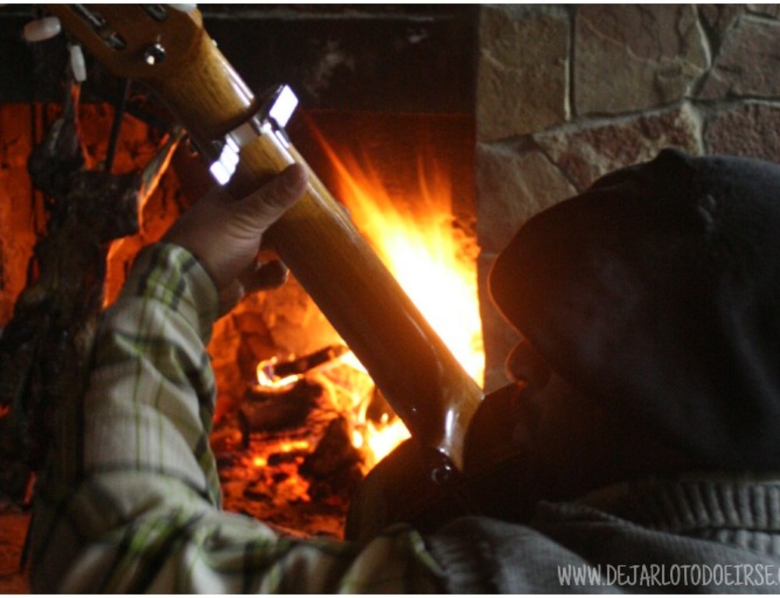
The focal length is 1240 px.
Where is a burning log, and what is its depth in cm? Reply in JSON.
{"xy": [334, 464], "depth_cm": 197.1}
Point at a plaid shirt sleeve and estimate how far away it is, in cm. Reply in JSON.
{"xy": [170, 471], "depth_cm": 99.0}
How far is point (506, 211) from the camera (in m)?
1.606
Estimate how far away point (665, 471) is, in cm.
98.1
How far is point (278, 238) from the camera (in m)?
1.115
